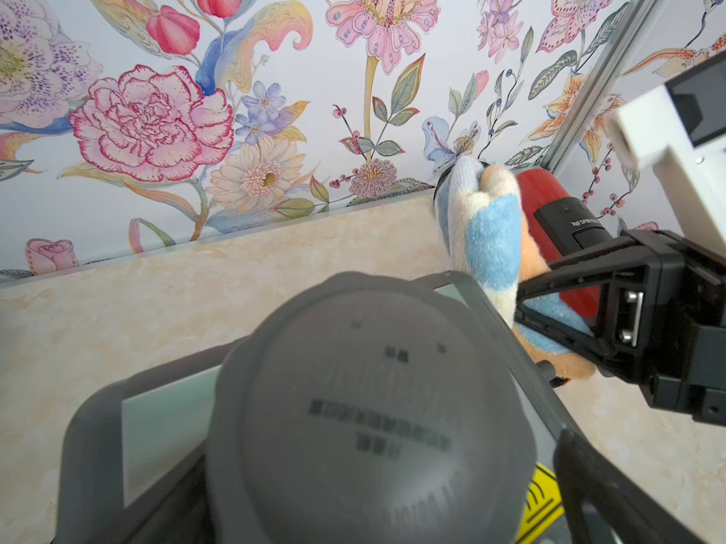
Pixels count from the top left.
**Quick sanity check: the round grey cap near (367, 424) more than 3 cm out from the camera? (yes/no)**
Yes

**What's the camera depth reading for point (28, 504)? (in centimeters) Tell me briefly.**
About 31.5 cm from the camera.

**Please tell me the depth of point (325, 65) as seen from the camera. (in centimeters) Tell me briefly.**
Roughly 40.7 cm.

